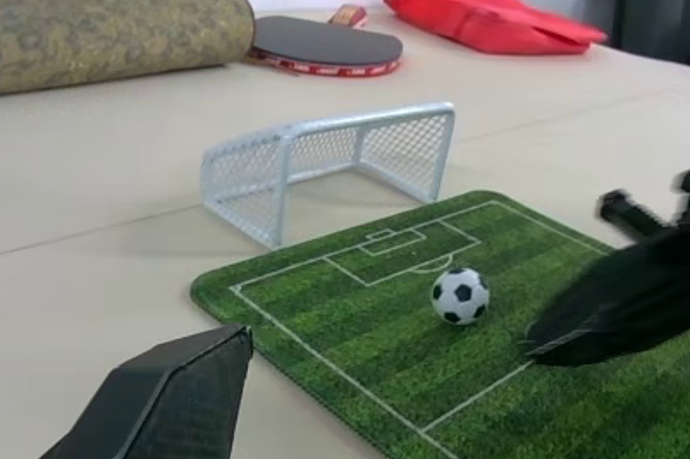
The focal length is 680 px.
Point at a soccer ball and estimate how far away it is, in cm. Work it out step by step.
Pixel: (462, 296)
Opposite edges: (432, 296), (489, 296)
Size in pixels = 489 - 432 = 57 px
Actual size: about 2.2 cm
Distance from the camera = focal length * actual size / size in pixels = 680 * 2.2 / 57 = 26.2 cm
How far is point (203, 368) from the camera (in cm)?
8.3
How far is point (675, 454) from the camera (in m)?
0.215
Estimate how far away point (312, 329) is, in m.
0.247
